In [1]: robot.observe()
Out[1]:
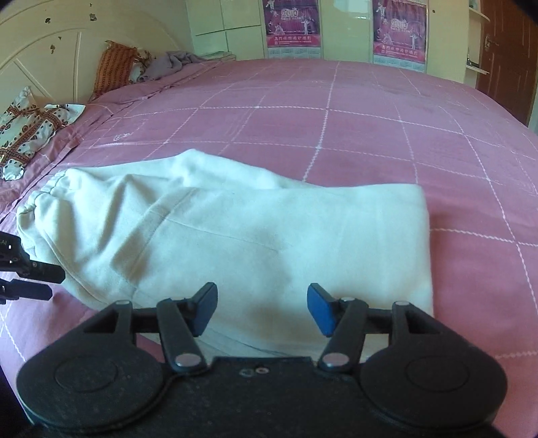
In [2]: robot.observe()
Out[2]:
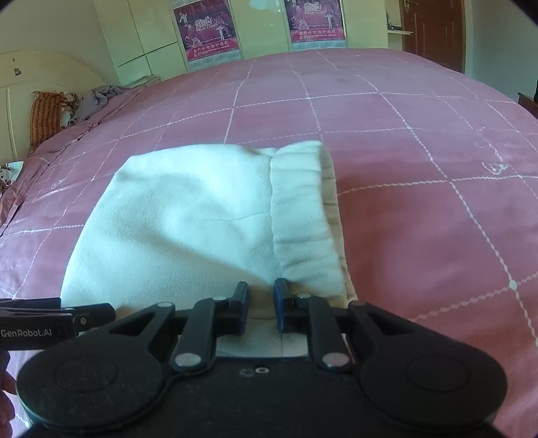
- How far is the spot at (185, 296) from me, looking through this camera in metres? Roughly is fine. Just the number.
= 0.16
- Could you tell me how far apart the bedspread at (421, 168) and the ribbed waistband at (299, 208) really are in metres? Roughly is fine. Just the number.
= 0.20
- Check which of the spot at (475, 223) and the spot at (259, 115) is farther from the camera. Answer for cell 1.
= spot at (259, 115)
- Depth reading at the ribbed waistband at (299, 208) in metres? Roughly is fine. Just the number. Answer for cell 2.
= 0.16
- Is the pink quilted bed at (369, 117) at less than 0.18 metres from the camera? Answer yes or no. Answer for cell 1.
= no
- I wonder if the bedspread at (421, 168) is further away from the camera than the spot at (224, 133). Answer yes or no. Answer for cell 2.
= no
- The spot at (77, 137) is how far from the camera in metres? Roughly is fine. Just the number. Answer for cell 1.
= 0.59
